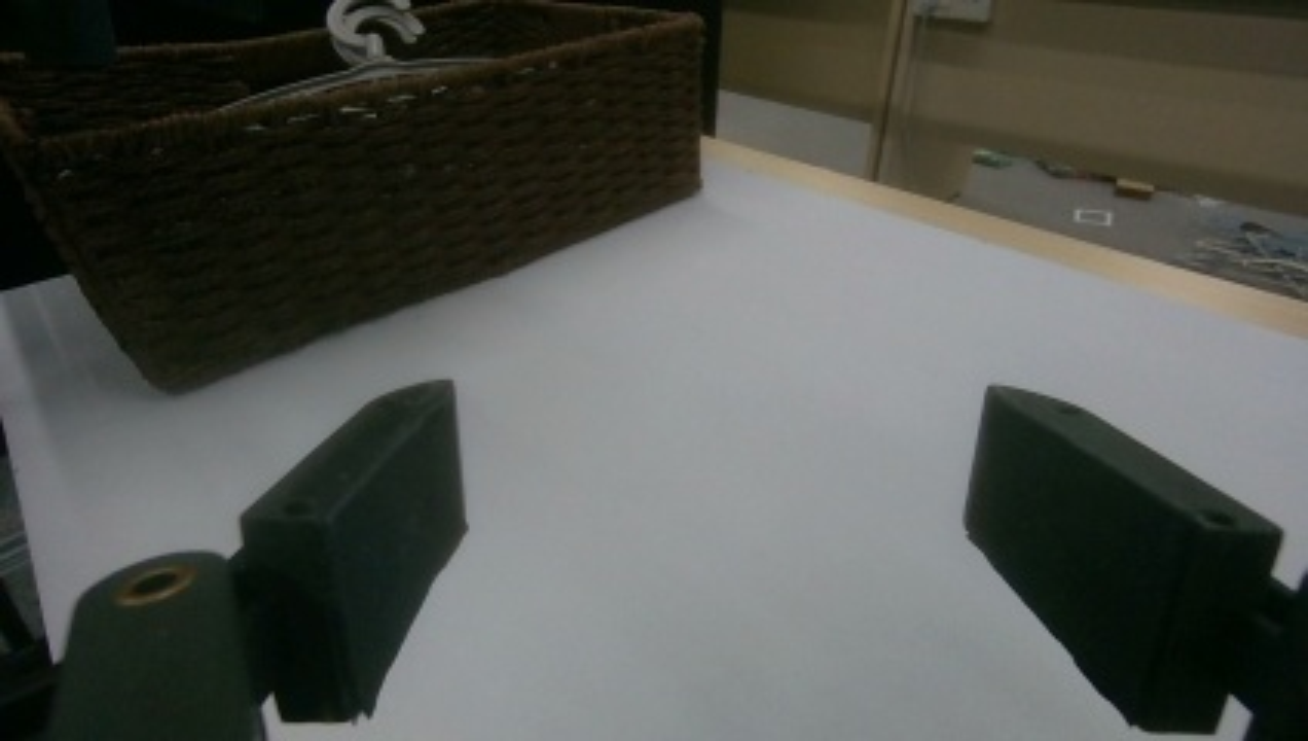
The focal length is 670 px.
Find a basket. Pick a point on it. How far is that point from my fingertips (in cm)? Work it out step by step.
Where the fingertips would meet: pixel (705, 410), depth ~ 11.2 cm
Basket: pixel (384, 171), depth ~ 35.5 cm
Forward = object depth - fingertip depth = 35.5 - 11.2 = 24.3 cm
Right of the fingertips ~ -15.1 cm
Down from the fingertips ~ -11.2 cm
Total distance = sqrt(forward**2 + right**2 + down**2) = sqrt(24.3**2 + (-15.1)**2 + (-11.2)**2) = 30.7 cm
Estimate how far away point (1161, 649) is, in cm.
6.8
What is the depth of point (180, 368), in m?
0.329
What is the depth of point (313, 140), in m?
0.327
